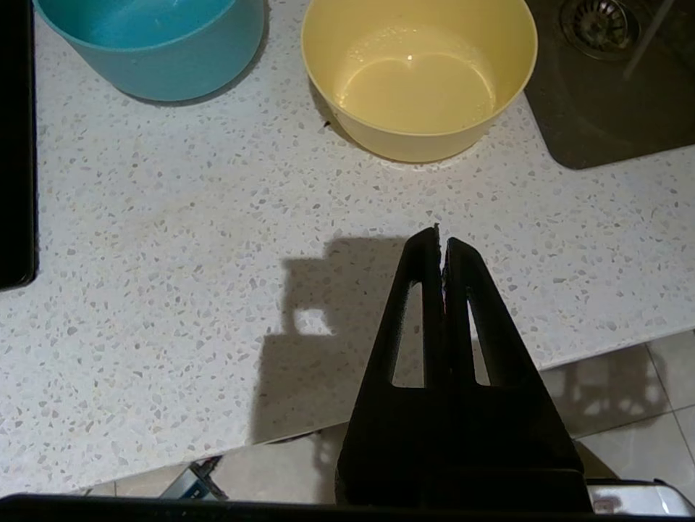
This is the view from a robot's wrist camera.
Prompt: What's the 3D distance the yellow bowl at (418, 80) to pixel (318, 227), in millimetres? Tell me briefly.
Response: 113 millimetres

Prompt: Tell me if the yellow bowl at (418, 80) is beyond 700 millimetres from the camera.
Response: No.

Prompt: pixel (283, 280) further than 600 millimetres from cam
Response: No.

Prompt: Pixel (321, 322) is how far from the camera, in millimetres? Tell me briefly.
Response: Roughly 255 millimetres.

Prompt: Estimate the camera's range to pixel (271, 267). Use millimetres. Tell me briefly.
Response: 270 millimetres.

